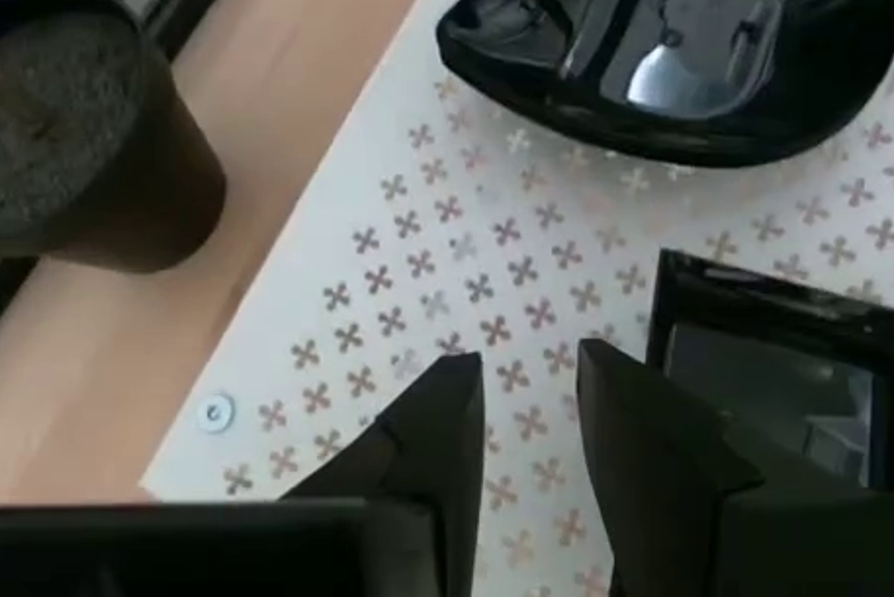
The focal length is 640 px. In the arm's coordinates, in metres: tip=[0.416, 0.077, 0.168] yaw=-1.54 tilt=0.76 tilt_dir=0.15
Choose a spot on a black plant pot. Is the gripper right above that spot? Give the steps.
Black plant pot: at (137, 218)
Going straight down, the gripper lands at: (527, 397)
Error right in the image ≈ -0.163 m
Error up in the image ≈ 0.093 m
Image right, in the arm's axes = (cos(yaw), sin(yaw)) = (cos(-1.54), sin(-1.54)) = (0.031, -1.000)
Image up, in the arm's axes = (-sin(yaw), cos(yaw)) = (1.000, 0.031)
Move = error right × image right + error up × image up = -0.163 × (0.031, -1.000) + 0.093 × (1.000, 0.031) = (0.088, 0.166) m
Target = tip + move = (0.416, 0.077) + (0.088, 0.166) = (0.504, 0.243) m
Length of the move = √(0.088² + 0.166²) = 0.188 m
Lined up (within 0.02 m)? 0.188 ≥ 0.02, so no
